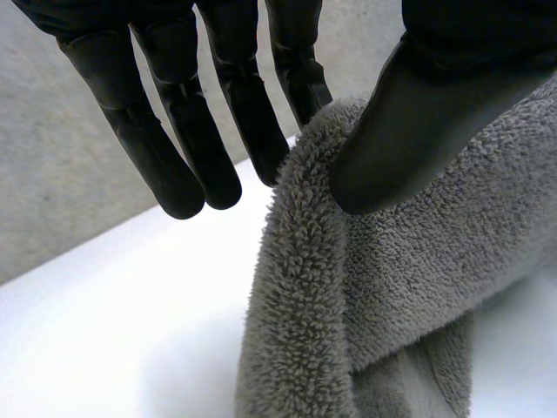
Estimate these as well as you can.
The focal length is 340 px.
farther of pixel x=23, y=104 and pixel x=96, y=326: pixel x=23, y=104
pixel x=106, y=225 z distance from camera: 64 centimetres
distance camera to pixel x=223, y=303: 36 centimetres
